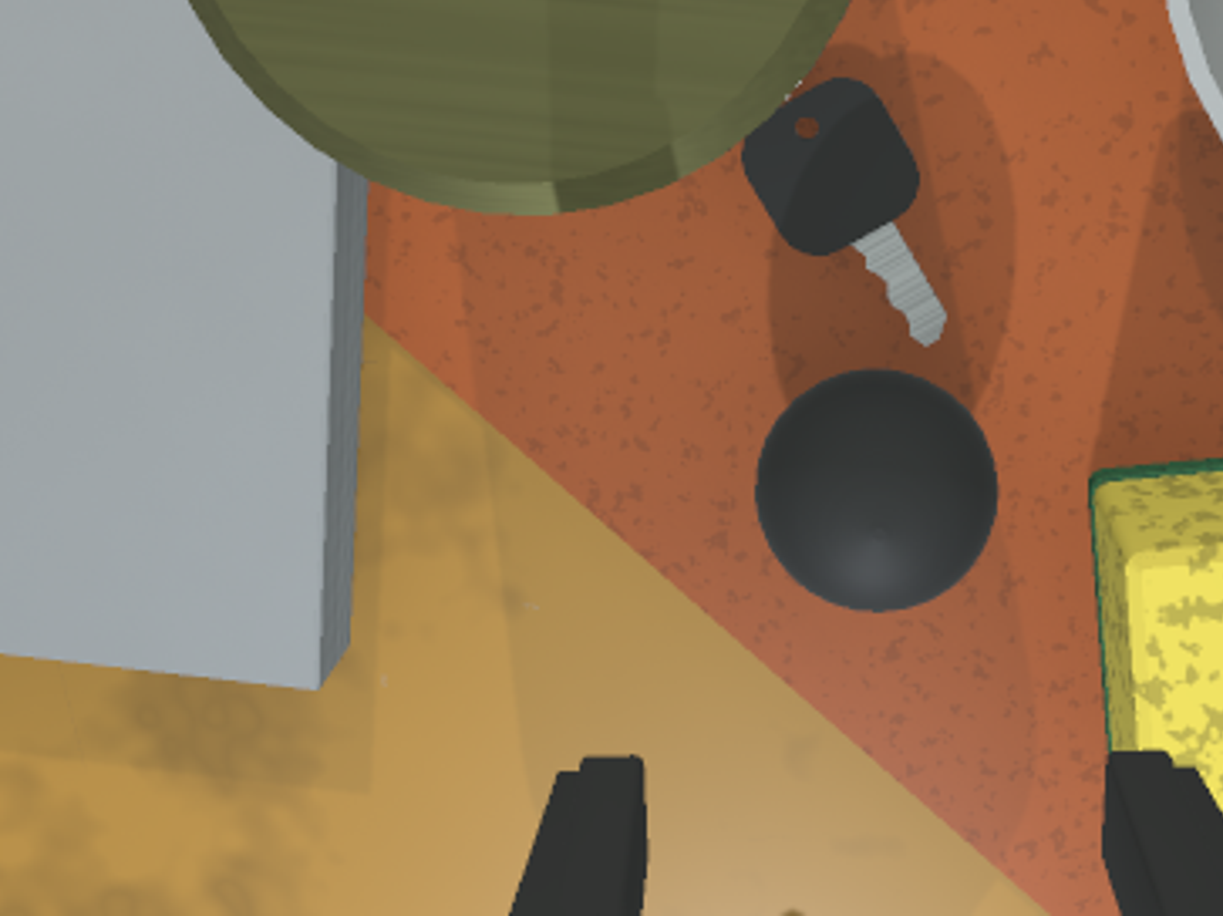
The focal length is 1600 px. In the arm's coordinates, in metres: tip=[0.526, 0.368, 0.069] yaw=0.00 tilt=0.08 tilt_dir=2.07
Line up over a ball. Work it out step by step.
Ball: at (877, 489)
Where the gripper would land: (862, 551)
Error right in the picture: about 0.002 m
Error up in the picture: about 0.009 m
Picture right, in the arm's axes = (cos(yaw), sin(yaw)) = (cos(0.00), sin(0.00)) = (1.000, 0.000)
Picture up, in the arm's axes = (-sin(yaw), cos(yaw)) = (0.000, 1.000)
Move = error right * picture right + error up * picture up = 0.002 * (1.000, 0.000) + 0.009 * (0.000, 1.000) = (0.002, 0.009) m
Goal = tip + move = (0.526, 0.368) + (0.002, 0.009) = (0.528, 0.377) m
Length of the move = sqrt(0.002^2 + 0.009^2) = 0.009 m
Already lined up (within 0.02 m)? 0.009 < 0.02, so yes
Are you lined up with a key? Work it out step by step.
Key: at (843, 190)
Where the gripper would land: (862, 551)
Error right in the picture: about -0.003 m
Error up in the picture: about 0.050 m
Picture right, in the arm's axes = (cos(yaw), sin(yaw)) = (cos(0.00), sin(0.00)) = (1.000, 0.000)
Picture up, in the arm's axes = (-sin(yaw), cos(yaw)) = (0.000, 1.000)
Move = error right * picture right + error up * picture up = -0.003 * (1.000, 0.000) + 0.050 * (0.000, 1.000) = (-0.003, 0.050) m
Goal = tip + move = (0.526, 0.368) + (-0.003, 0.050) = (0.523, 0.418) m
Length of the move = sqrt((-0.003)^2 + 0.050^2) = 0.050 m
Lined up (within 0.02 m)? 0.050 >= 0.02, so no
